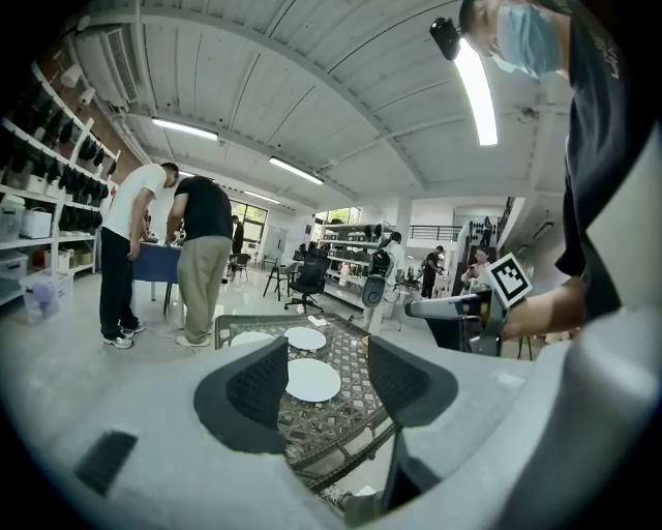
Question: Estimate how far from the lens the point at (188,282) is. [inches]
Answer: 35.5

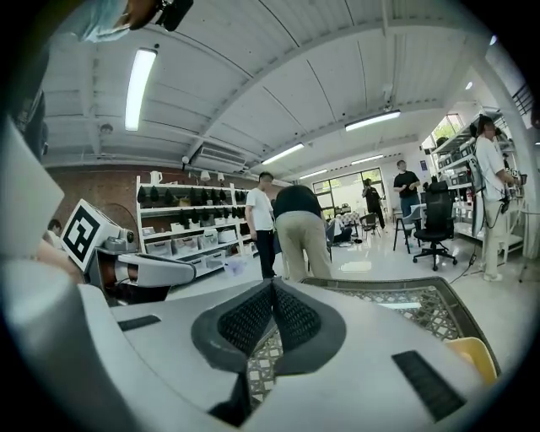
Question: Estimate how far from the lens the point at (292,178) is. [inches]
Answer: 201.7

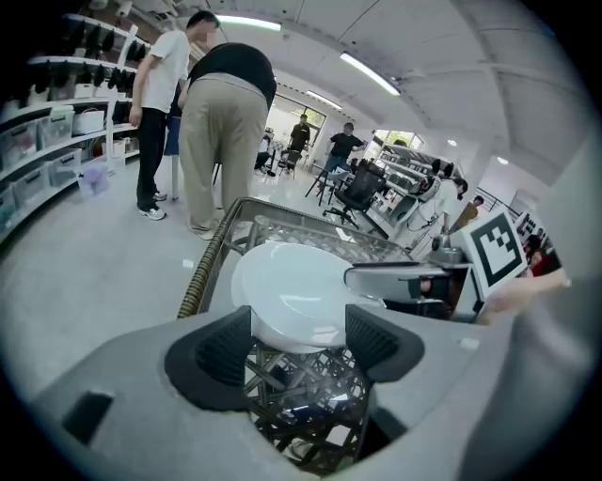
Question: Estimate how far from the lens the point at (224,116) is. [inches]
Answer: 18.9

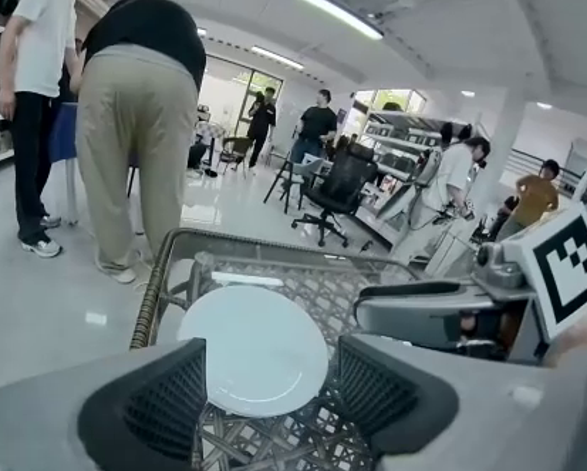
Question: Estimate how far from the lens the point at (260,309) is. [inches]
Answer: 9.8

